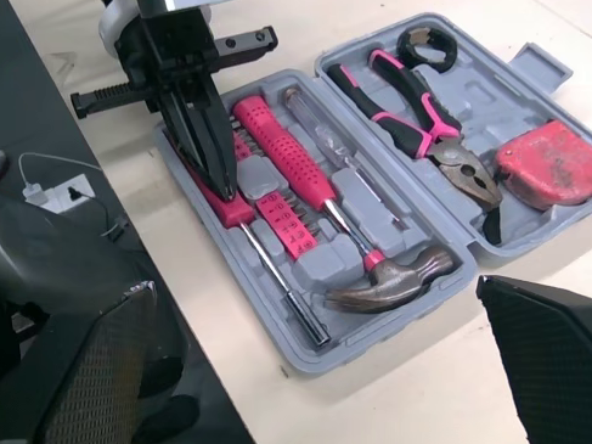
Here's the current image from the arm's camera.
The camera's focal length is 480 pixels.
Input: i need the depth for the spot at pixel (409,207)
(in inches)
Output: 11.8
Input: Please determine how far apart the spot at pixel (82,274) and the spot at pixel (207,279) are. (in inches)
Output: 6.9
Input: Estimate the distance from the camera to the spot at pixel (82,274). (in inches)
Output: 15.9
Input: is the spot at pixel (214,67) further away than 19 inches from cam
Output: No.
Input: The spot at pixel (299,24) is how far from the camera? (in inches)
Output: 16.8
Input: Depth to the spot at pixel (198,230), please. (in inches)
Output: 12.0
